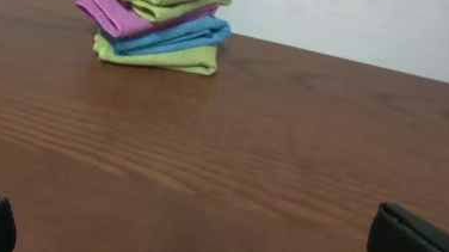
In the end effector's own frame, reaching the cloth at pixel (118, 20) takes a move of 3.2 in to the left, 2.4 in down and 14.1 in forward.
